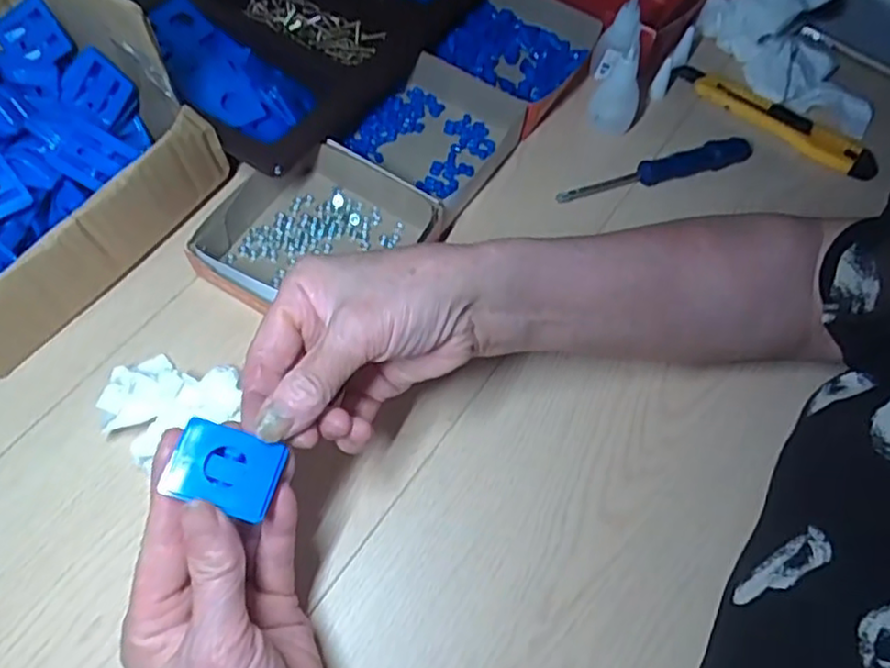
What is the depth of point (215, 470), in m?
0.289
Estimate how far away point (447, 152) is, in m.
0.484
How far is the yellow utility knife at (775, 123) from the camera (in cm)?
55.0
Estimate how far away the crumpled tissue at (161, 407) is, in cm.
39.5
